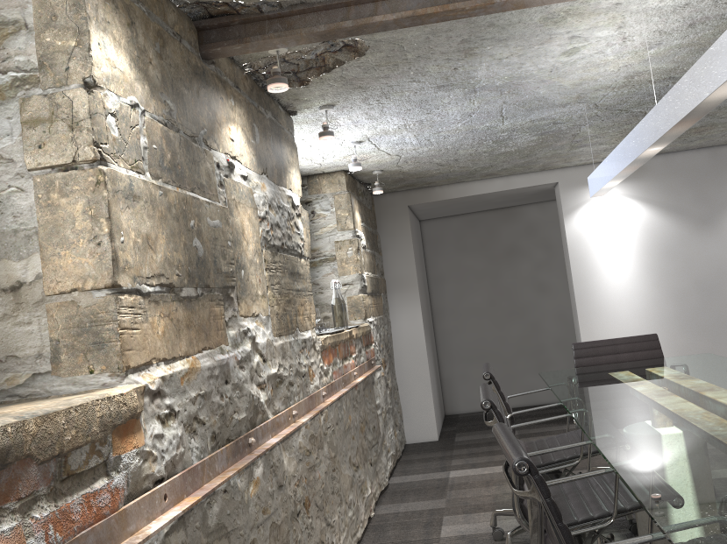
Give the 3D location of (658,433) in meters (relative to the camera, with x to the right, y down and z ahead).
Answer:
(0.86, 0.47, 2.24)

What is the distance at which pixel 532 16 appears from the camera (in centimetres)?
277

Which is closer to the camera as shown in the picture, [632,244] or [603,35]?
[603,35]

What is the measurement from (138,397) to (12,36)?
85cm

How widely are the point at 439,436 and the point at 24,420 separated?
5736mm

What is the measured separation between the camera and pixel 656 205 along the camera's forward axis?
638cm

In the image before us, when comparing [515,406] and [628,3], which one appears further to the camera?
[515,406]

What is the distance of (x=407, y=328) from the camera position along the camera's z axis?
6.65 meters

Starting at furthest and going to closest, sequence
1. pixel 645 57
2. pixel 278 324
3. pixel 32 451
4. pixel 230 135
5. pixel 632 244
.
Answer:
pixel 632 244 → pixel 645 57 → pixel 278 324 → pixel 230 135 → pixel 32 451

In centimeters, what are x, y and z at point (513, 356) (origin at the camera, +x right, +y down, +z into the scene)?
(152, 85, 785)

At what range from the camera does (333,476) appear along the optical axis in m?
3.63

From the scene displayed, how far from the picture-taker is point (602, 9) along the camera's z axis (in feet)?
9.13

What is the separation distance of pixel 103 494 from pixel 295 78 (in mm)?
2134

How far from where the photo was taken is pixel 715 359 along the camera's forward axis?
379 centimetres

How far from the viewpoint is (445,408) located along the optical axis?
7929 mm

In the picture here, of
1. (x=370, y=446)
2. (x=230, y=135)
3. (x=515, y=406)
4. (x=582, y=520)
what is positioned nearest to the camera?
(x=582, y=520)

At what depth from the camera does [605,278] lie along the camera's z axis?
6.42 metres

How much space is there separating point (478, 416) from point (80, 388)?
246 inches

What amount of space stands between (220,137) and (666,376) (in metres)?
2.20

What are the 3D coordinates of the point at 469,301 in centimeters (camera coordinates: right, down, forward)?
(109, 30, 793)

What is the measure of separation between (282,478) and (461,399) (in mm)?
5309

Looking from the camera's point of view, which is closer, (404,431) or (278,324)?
(278,324)

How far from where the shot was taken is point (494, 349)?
788cm
